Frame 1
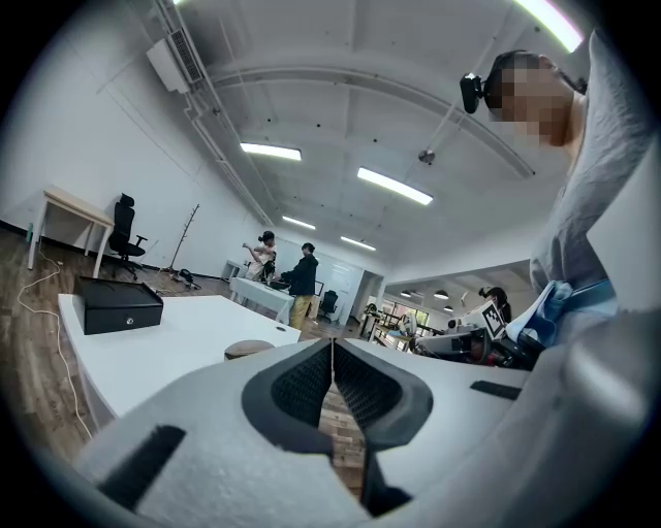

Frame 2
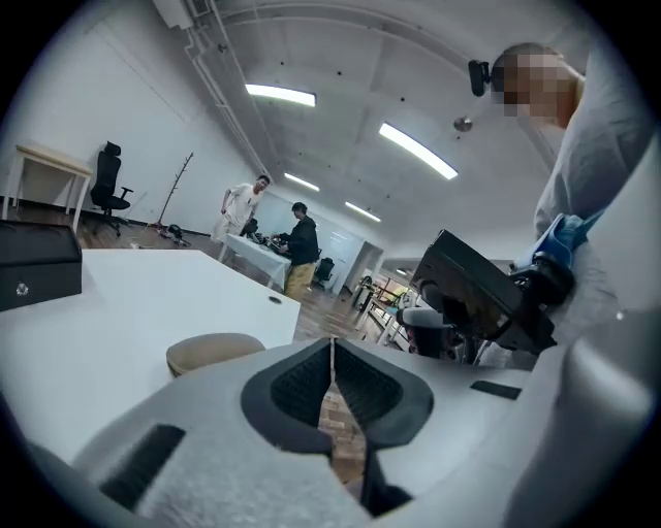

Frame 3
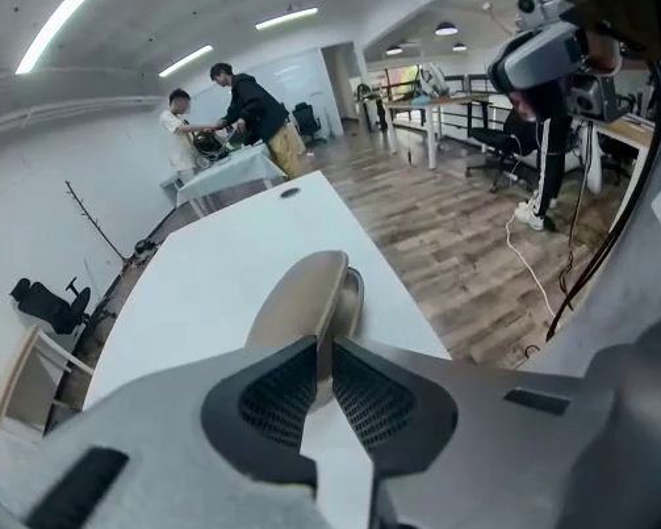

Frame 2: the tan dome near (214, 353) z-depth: 0.16 m
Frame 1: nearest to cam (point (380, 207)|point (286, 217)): Point (380, 207)
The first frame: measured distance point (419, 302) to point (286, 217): 5.37 m
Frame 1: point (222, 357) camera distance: 0.35 m
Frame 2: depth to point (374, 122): 2.17 m
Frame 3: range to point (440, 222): 1.33 m
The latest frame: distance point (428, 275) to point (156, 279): 1.20 m
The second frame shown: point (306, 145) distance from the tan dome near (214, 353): 4.67 m
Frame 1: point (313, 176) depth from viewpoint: 3.54 m
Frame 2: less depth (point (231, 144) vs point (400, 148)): Point (400, 148)
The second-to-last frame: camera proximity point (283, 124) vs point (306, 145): Point (283, 124)
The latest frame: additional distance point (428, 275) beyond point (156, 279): 0.70 m
